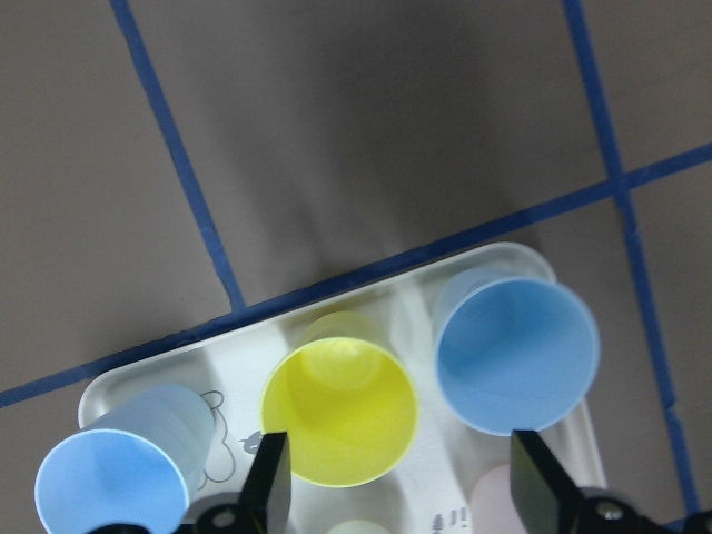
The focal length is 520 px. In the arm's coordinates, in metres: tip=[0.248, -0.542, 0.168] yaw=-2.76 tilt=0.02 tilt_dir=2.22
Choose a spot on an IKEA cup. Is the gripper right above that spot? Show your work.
IKEA cup: at (517, 349)
Spot straight below the gripper: (380, 330)
Error right in the picture ~ 0.079 m
Error up in the picture ~ -0.010 m
Picture right, in the arm's axes = (cos(yaw), sin(yaw)) = (cos(-2.76), sin(-2.76)) = (-0.928, -0.372)
Picture up, in the arm's axes = (-sin(yaw), cos(yaw)) = (0.372, -0.928)
Move = error right * picture right + error up * picture up = 0.079 * (-0.928, -0.372) + (-0.010) * (0.372, -0.928) = (-0.077, -0.020) m
New position = tip + move = (0.248, -0.542) + (-0.077, -0.020) = (0.171, -0.562) m
Distance to move = sqrt((-0.077)**2 + (-0.020)**2) = 0.080 m
Lined up (within 0.02 m)? 0.080 >= 0.02, so no
